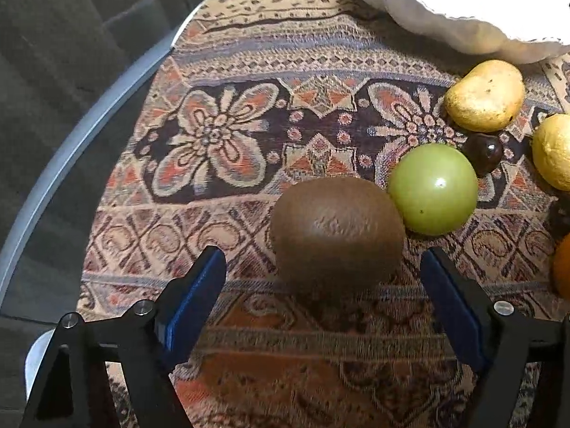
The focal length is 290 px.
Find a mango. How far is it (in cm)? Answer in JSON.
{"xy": [486, 96], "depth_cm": 16.8}
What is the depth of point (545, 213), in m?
0.157
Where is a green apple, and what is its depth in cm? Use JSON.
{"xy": [434, 189], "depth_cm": 13.0}
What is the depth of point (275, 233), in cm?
12.3
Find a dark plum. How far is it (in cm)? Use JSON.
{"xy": [483, 150], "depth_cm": 16.1}
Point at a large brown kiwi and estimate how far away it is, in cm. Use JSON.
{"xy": [338, 232], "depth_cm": 11.7}
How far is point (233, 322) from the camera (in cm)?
13.7
